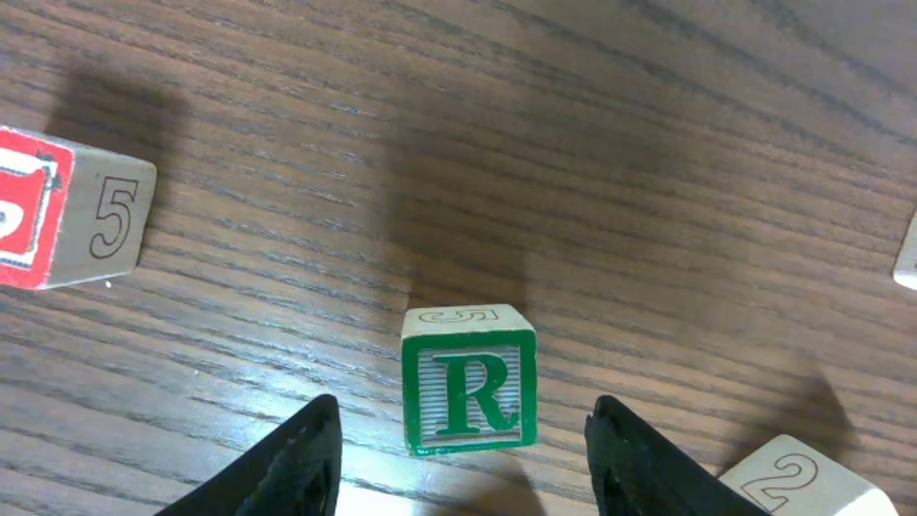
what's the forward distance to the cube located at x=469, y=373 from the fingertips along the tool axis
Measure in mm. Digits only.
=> 9
